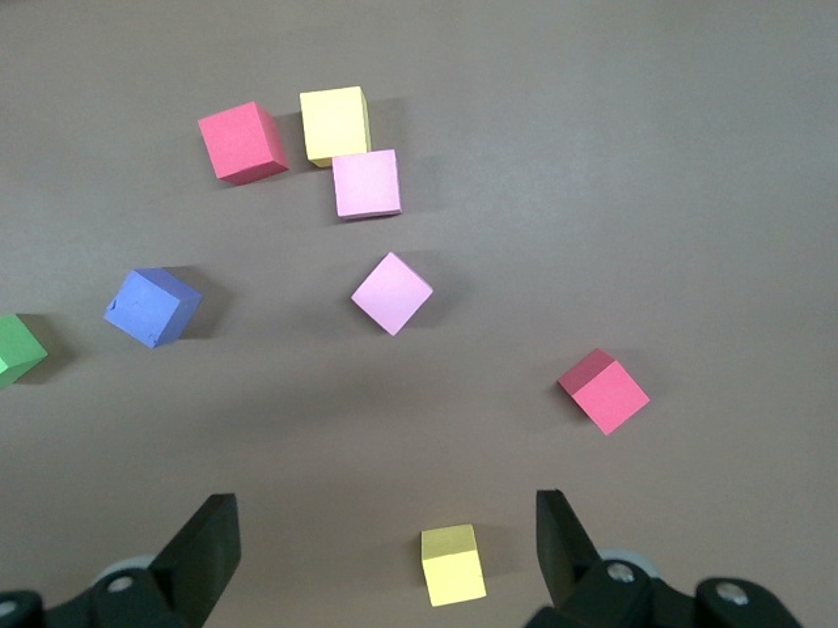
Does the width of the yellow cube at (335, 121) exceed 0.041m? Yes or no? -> yes
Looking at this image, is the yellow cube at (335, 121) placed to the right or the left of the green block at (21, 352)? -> right
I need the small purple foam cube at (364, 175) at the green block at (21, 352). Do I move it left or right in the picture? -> left
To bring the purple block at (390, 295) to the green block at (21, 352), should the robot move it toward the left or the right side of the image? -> left
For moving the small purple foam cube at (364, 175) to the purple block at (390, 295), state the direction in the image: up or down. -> down
